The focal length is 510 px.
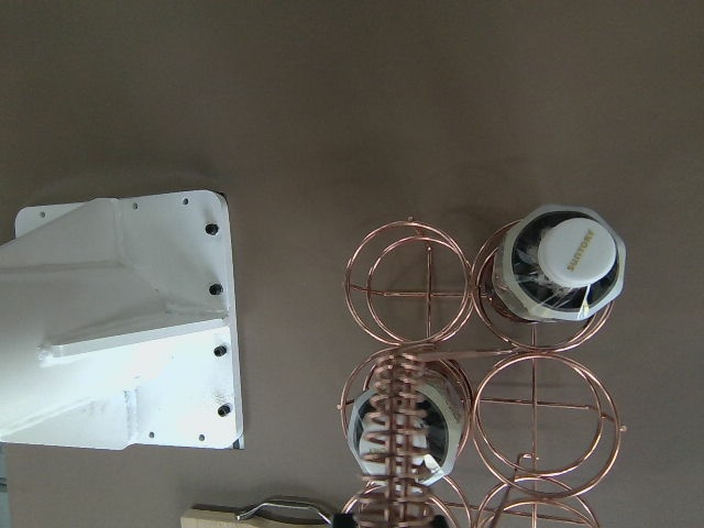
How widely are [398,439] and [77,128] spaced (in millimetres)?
500

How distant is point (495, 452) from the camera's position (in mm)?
447

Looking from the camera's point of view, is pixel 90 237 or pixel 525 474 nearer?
pixel 525 474

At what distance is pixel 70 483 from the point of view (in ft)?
1.876

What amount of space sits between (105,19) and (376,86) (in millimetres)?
302

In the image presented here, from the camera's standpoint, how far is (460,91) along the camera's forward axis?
44.1cm

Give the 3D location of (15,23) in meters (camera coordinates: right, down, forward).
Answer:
(-0.371, -0.268, 0.559)

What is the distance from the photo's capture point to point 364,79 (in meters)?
0.462

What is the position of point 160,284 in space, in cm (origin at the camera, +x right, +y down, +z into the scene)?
(-19.1, 1.7, 50.8)

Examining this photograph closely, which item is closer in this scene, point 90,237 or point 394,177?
point 394,177

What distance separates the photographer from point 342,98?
1.535 feet

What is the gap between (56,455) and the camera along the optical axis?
1.886 ft

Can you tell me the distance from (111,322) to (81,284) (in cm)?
4.9

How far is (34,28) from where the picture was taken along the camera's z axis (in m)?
0.553

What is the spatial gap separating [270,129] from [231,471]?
342 millimetres

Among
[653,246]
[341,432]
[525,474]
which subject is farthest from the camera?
[341,432]

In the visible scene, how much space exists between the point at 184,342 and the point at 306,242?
158mm

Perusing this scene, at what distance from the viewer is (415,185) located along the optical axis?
455 millimetres

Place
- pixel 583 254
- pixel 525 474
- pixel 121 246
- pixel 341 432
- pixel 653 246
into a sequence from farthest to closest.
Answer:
pixel 121 246 → pixel 341 432 → pixel 525 474 → pixel 653 246 → pixel 583 254

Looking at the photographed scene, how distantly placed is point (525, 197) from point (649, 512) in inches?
11.04

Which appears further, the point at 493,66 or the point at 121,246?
the point at 121,246

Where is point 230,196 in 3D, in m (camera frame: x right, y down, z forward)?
(-0.120, -0.069, 0.502)

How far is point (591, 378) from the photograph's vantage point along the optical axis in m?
0.425
